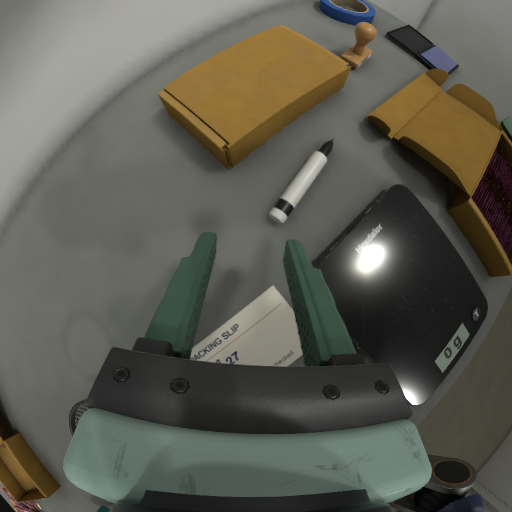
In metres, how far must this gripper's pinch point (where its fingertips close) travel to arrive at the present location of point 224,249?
0.095

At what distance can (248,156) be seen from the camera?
0.890 ft

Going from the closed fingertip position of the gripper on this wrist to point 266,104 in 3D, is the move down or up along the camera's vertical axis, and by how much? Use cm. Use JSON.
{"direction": "up", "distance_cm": 15.1}

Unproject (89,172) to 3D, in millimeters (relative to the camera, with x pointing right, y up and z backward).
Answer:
(-224, 112, -275)

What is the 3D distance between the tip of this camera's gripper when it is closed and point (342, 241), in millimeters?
115

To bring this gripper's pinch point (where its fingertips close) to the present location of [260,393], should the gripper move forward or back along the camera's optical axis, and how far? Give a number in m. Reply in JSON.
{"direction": "back", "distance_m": 0.115}

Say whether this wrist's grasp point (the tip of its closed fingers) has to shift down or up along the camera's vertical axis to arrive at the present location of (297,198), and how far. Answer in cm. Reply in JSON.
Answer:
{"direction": "up", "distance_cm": 5.2}

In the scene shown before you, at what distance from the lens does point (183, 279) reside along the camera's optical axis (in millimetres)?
109

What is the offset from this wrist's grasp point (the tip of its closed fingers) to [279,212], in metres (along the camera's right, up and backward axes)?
(0.027, 0.037, -0.076)

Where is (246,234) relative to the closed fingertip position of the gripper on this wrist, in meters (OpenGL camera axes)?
(-0.006, 0.016, -0.092)

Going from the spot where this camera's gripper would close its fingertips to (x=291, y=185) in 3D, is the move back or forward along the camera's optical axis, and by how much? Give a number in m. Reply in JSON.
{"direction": "forward", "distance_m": 0.082}

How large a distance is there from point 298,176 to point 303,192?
18 millimetres

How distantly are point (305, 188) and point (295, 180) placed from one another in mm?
13

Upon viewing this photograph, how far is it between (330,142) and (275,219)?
112 mm

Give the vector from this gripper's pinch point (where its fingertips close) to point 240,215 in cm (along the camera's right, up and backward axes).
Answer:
(-1.3, 3.7, -9.5)

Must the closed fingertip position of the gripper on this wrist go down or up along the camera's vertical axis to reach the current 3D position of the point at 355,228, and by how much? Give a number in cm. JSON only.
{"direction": "up", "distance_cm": 2.2}

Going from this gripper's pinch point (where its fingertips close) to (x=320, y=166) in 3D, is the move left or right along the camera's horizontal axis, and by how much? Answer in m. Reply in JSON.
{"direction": "right", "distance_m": 0.073}

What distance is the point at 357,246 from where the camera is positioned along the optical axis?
0.238 m

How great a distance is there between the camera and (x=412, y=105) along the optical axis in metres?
0.272

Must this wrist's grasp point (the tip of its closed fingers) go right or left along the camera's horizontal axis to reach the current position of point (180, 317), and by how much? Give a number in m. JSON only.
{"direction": "left", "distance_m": 0.024}
